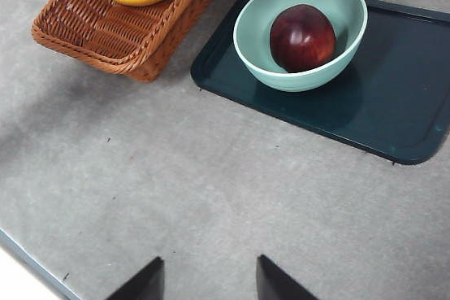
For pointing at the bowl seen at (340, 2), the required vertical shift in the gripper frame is up.
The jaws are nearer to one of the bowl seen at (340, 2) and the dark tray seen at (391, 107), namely the dark tray.
